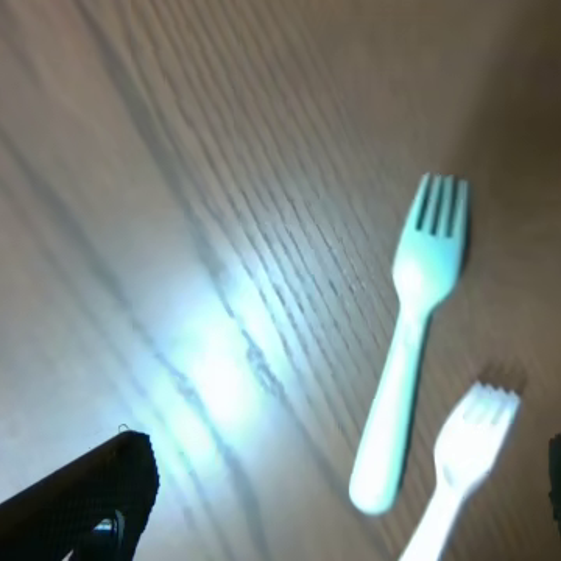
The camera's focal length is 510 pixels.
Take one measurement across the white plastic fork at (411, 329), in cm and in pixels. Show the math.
Real span ≈ 16.3 cm
Edges: (371, 513), (446, 176)
Span in the image = sqrt((446 - 371)^2 + (513 - 176)^2) = 345 px
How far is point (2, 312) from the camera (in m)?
0.256
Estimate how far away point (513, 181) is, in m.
0.204
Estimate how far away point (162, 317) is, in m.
0.242
